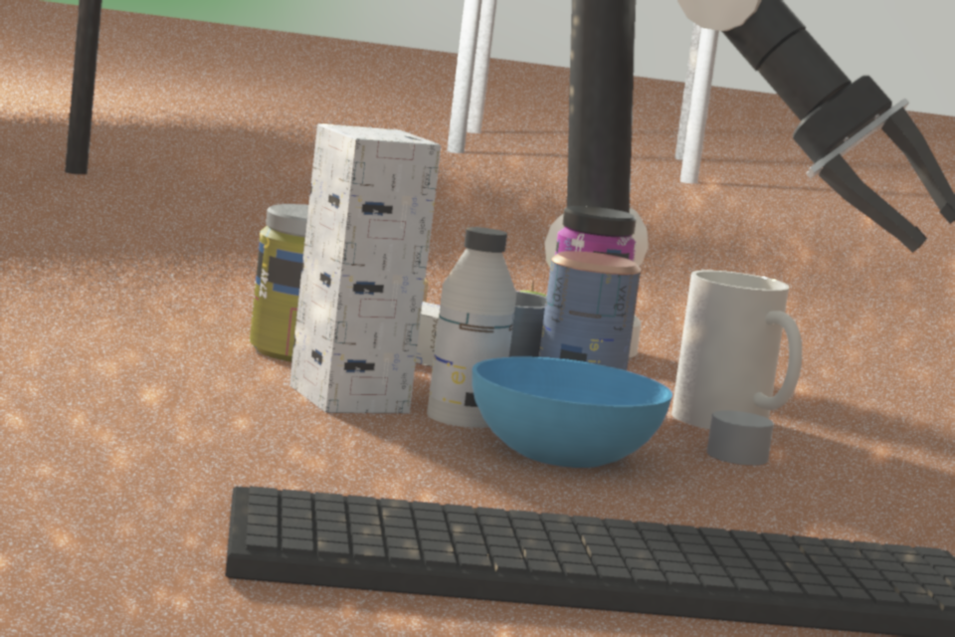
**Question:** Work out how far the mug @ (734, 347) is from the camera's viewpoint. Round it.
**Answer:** 1.5m

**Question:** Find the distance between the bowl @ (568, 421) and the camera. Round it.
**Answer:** 1.3m

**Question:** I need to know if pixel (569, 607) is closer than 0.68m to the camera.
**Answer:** no

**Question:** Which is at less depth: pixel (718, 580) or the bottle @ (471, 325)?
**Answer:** pixel (718, 580)

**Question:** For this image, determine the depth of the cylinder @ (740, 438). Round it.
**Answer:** 1.4m

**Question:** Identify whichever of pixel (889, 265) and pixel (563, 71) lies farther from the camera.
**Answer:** pixel (563, 71)

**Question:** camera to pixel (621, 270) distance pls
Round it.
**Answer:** 1.5m

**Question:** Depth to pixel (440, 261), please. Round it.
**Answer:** 2.2m

